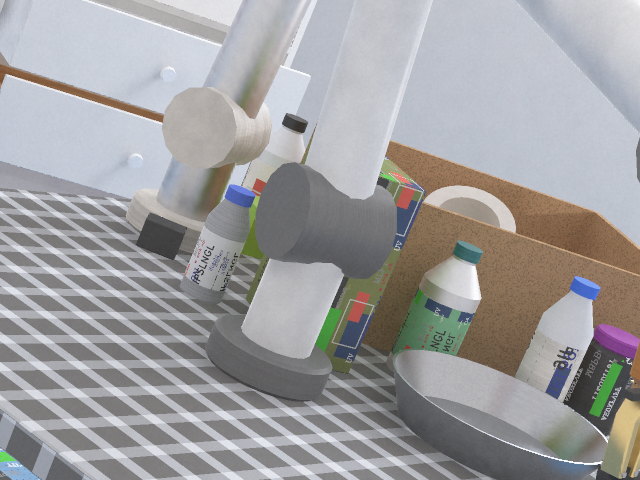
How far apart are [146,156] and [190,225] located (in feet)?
4.39

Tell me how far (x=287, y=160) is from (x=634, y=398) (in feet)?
3.38

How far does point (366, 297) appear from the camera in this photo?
1.94m

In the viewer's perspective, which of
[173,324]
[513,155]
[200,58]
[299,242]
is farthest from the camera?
[513,155]

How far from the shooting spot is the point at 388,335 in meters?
2.10

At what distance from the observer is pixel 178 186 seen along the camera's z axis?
216.0cm

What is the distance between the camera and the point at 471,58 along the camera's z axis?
17.941 feet

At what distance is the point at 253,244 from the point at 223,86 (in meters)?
0.22

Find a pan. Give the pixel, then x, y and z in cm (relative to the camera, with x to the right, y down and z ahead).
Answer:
[495,415], at (18.5, 18.5, 202.1)

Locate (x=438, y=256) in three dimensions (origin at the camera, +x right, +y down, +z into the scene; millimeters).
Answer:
(129, 18, 2086)

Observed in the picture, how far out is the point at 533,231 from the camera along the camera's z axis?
7.983ft

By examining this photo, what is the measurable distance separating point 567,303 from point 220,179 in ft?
1.38

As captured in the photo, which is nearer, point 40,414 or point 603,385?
point 40,414

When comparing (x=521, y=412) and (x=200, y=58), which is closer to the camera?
(x=521, y=412)

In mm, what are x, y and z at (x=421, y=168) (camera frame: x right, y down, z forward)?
(125, -88, 2366)

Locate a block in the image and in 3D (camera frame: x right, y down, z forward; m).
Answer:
[161,236], at (-0.174, -0.004, 2.104)

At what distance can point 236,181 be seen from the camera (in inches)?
139.42

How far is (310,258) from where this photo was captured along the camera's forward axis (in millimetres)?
1790

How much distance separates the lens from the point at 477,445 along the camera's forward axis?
5.967ft
